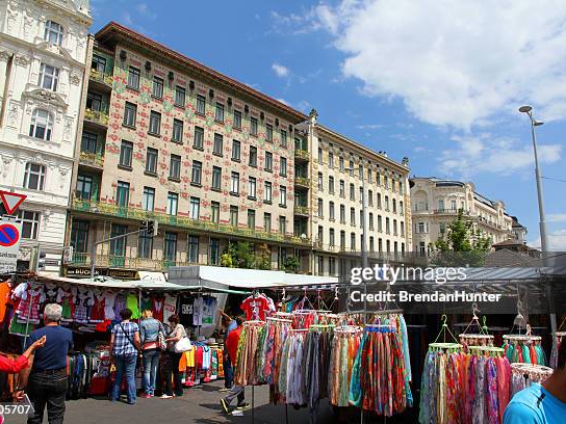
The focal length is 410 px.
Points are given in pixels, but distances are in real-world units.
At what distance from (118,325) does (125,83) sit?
2403cm

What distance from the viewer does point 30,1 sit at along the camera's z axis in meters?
24.7

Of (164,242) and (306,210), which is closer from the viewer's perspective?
(164,242)

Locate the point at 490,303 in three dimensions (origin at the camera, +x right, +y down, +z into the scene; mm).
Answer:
(3707, 1644, 7418)

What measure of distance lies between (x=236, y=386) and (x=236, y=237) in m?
25.8

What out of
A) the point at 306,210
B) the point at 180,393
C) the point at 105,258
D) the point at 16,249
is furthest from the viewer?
the point at 306,210

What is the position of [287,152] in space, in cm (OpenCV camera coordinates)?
(46, -590, 4081)

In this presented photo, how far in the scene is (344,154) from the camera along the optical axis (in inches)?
1839

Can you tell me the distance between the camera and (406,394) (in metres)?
5.86

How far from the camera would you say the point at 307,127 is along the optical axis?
139 feet

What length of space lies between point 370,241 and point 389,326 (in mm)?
43177

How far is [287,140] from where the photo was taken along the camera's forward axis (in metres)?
41.1

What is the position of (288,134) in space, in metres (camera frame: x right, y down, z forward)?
(0.56, -7.74, 41.31)

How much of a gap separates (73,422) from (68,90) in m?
23.8

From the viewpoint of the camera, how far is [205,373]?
11.7m

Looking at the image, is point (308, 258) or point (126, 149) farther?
point (308, 258)

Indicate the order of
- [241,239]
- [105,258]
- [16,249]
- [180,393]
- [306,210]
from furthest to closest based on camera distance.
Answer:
1. [306,210]
2. [241,239]
3. [105,258]
4. [180,393]
5. [16,249]

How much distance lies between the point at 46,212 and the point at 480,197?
229ft

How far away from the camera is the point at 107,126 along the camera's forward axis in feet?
90.3

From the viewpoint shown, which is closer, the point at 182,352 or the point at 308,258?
the point at 182,352

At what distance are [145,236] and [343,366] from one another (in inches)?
976

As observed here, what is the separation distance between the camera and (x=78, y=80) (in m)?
26.4

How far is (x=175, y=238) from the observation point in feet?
99.7
